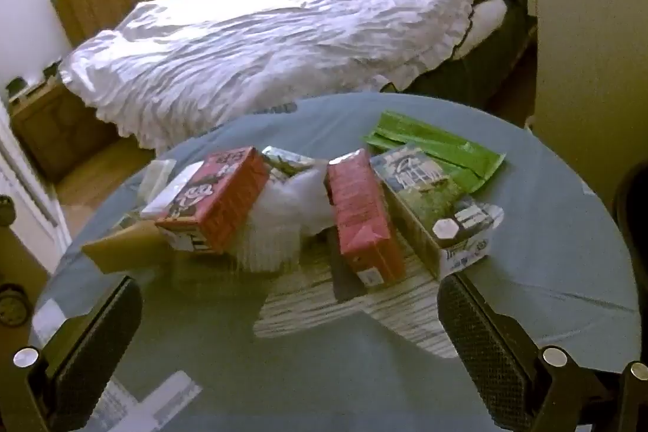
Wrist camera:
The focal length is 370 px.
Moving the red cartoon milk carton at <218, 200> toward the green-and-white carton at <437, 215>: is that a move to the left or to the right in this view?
Right

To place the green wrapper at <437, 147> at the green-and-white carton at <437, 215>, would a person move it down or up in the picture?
Down

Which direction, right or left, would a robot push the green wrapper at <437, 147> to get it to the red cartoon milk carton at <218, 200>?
Left

